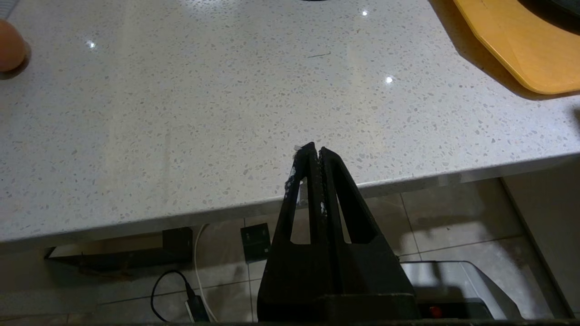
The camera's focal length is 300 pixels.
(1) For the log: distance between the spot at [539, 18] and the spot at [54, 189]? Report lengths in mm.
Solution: 521
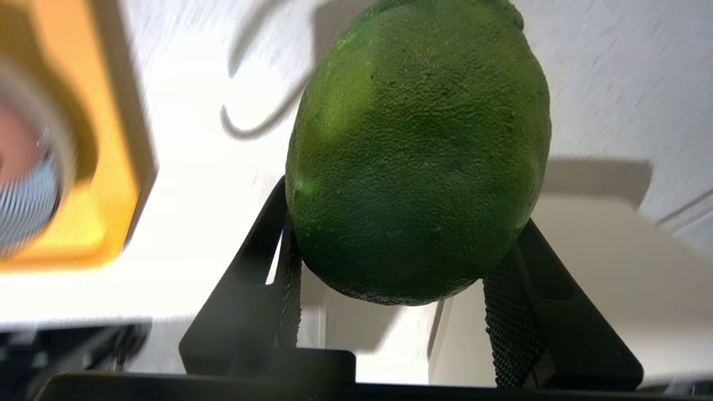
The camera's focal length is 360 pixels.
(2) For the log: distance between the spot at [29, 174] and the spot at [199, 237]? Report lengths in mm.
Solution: 112
